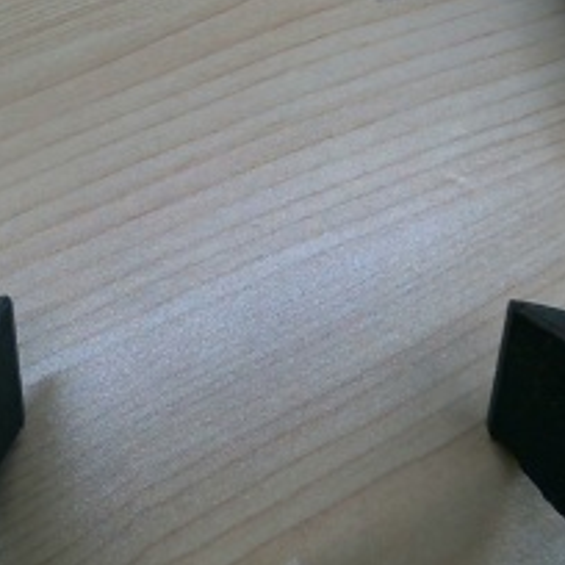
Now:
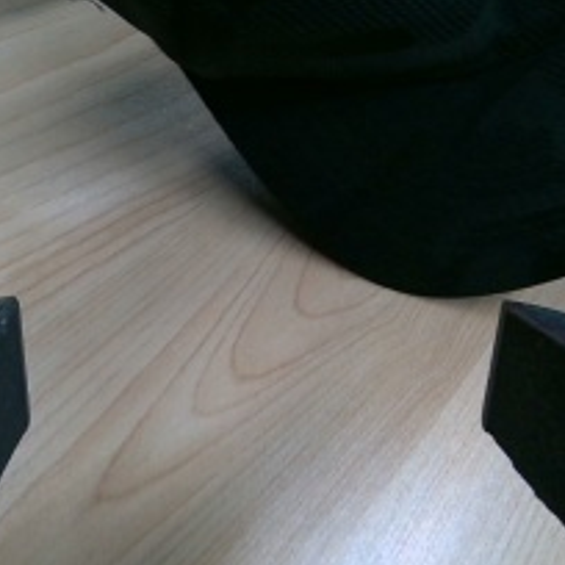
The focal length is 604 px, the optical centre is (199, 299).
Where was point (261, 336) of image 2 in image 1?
out of view
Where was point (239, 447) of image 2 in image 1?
out of view
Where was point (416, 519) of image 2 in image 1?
out of view
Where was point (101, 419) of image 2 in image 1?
out of view
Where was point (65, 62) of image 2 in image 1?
out of view
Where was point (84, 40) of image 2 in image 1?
out of view
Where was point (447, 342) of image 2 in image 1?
out of view
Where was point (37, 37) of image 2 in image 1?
out of view
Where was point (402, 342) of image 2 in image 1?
out of view
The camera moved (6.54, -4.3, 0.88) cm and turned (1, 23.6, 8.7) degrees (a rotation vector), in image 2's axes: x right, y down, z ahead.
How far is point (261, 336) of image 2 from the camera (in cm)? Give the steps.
In image 1: out of view, so can't triangulate
Estimated depth ~ 16.4 cm
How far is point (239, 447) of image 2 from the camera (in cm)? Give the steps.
In image 1: out of view, so can't triangulate
Estimated depth ~ 14.5 cm
